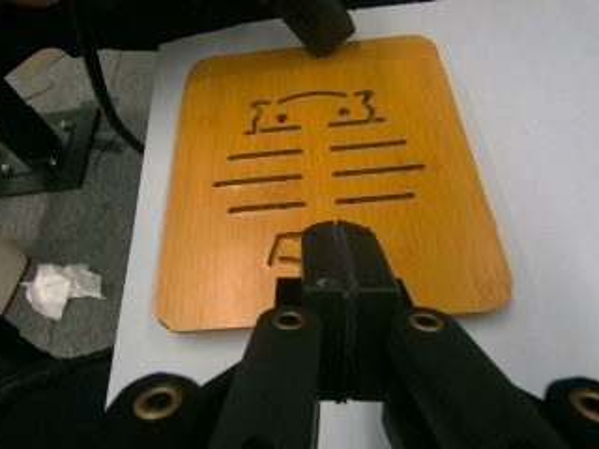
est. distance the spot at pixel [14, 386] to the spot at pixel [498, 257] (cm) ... 32.3
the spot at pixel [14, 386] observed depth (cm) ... 28.3
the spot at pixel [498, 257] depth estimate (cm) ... 16.1
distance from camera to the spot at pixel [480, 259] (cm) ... 16.1
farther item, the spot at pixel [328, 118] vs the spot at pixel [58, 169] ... spot at pixel [58, 169]
